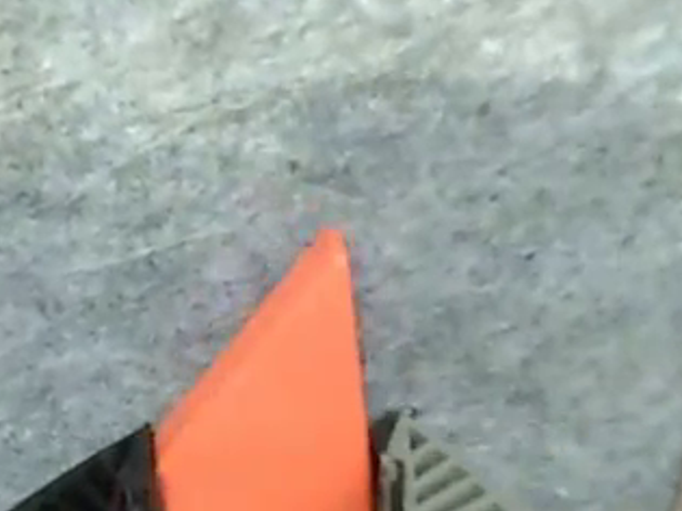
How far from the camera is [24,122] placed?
4.02 inches

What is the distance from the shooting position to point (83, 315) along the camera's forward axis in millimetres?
111

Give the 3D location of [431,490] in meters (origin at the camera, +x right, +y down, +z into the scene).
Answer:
(0.010, 0.026, 0.108)

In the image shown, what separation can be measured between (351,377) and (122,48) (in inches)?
1.69

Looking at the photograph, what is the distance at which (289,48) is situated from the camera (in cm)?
10.3

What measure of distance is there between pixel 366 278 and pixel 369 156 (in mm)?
14

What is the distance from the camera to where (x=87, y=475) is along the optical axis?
0.110 metres

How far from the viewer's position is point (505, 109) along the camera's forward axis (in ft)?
0.355

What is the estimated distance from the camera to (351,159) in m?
0.108

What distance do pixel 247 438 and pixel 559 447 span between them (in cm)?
4.1

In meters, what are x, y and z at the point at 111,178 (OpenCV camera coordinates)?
(-0.025, -0.009, 0.106)

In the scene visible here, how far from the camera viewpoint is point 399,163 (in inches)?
4.29

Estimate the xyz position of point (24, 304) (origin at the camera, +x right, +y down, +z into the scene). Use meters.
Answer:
(-0.037, 0.006, 0.110)

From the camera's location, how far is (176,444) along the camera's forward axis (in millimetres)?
109

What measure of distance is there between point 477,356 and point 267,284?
0.088ft

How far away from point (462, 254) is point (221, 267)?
2.7 cm

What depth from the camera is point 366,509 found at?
11.5 cm
